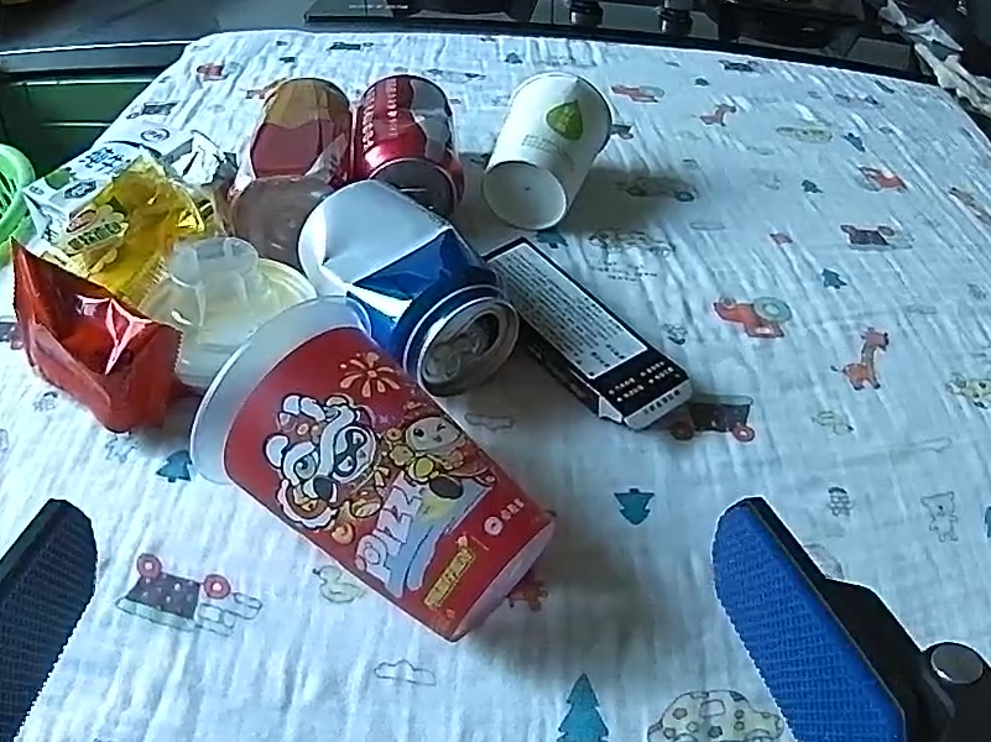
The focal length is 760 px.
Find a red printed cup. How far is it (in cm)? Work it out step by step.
Pixel: (389, 479)
Edge pixels: (304, 539), (441, 409)
Span in pixels = sqrt((441 - 304)**2 + (539 - 409)**2) = 189 px
Physical span ~ 6.5 cm
Depth = focal length * physical span / span in pixels = 760 * 6.5 / 189 = 26.1 cm
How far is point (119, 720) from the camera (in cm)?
23.1
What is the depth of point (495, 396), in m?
0.348
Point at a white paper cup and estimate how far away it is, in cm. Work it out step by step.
Pixel: (546, 147)
Edge pixels: (502, 126), (587, 175)
Span in pixels = sqrt((587 - 502)**2 + (175 - 126)**2) = 98 px
Physical span ~ 5.7 cm
Depth = focal length * physical span / span in pixels = 760 * 5.7 / 98 = 44.2 cm
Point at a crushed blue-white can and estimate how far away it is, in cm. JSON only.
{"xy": [413, 275], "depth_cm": 33.3}
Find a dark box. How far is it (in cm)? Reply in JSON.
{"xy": [593, 336], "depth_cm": 34.8}
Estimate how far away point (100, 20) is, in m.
0.904
